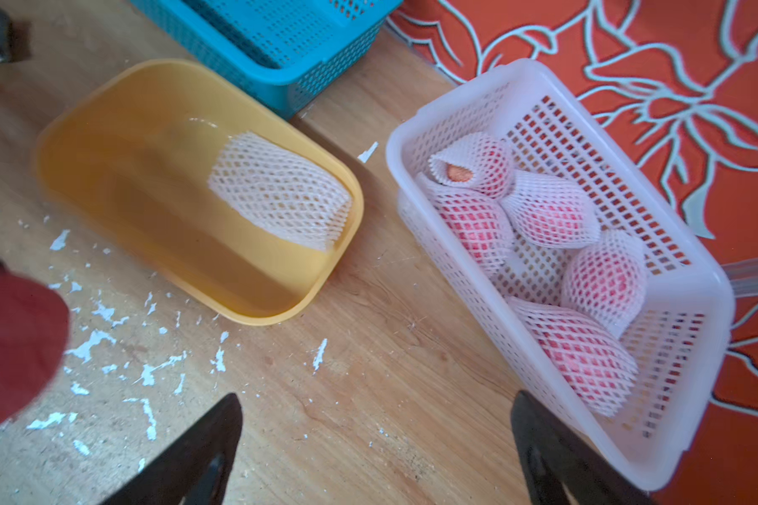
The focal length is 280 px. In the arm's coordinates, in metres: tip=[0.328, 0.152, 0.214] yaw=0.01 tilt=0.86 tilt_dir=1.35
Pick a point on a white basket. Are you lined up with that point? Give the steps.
White basket: pixel (517, 104)
Spot straight below the gripper: (326, 377)
Gap right in the image ≈ 0.222 m
Gap up in the image ≈ 0.315 m
Image right, in the arm's axes = (cos(yaw), sin(yaw)) = (cos(0.01), sin(0.01)) = (1.000, 0.010)
Image up, in the arm's axes = (-sin(yaw), cos(yaw)) = (-0.010, 1.000)
Move = gap right · image right + gap up · image up = 0.222 · (1.000, 0.010) + 0.315 · (-0.010, 1.000) = (0.219, 0.317) m
Goal = tip + move = (0.328, 0.152) + (0.219, 0.317) = (0.547, 0.469) m
Distance to move = √(0.219² + 0.317²) = 0.385 m
Lined up (within 0.02 m)? 0.385 ≥ 0.02, so no
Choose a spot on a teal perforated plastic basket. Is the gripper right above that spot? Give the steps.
Teal perforated plastic basket: pixel (278, 46)
Spot straight below the gripper: (326, 377)
Gap right in the image ≈ -0.093 m
Gap up in the image ≈ 0.384 m
Image right, in the arm's axes = (cos(yaw), sin(yaw)) = (cos(0.01), sin(0.01)) = (1.000, 0.010)
Image up, in the arm's axes = (-sin(yaw), cos(yaw)) = (-0.010, 1.000)
Move = gap right · image right + gap up · image up = -0.093 · (1.000, 0.010) + 0.384 · (-0.010, 1.000) = (-0.097, 0.383) m
Goal = tip + move = (0.328, 0.152) + (-0.097, 0.383) = (0.231, 0.535) m
Distance to move = √((-0.097)² + 0.383²) = 0.395 m
Lined up (within 0.02 m)? 0.395 ≥ 0.02, so no
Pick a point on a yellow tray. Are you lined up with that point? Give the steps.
Yellow tray: pixel (126, 155)
Spot straight below the gripper: (326, 377)
Gap right in the image ≈ -0.217 m
Gap up in the image ≈ 0.195 m
Image right, in the arm's axes = (cos(yaw), sin(yaw)) = (cos(0.01), sin(0.01)) = (1.000, 0.010)
Image up, in the arm's axes = (-sin(yaw), cos(yaw)) = (-0.010, 1.000)
Move = gap right · image right + gap up · image up = -0.217 · (1.000, 0.010) + 0.195 · (-0.010, 1.000) = (-0.219, 0.193) m
Goal = tip + move = (0.328, 0.152) + (-0.219, 0.193) = (0.109, 0.345) m
Distance to move = √((-0.219)² + 0.193²) = 0.292 m
Lined up (within 0.02 m)? 0.292 ≥ 0.02, so no
